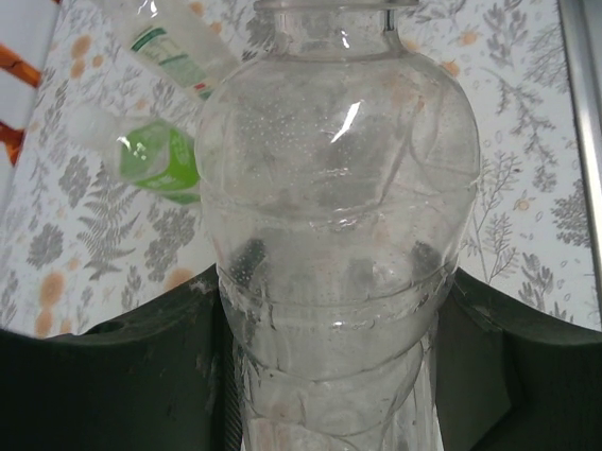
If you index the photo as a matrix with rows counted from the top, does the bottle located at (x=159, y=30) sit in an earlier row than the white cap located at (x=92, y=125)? yes
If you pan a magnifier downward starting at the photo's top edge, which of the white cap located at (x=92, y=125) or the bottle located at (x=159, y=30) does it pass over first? the bottle
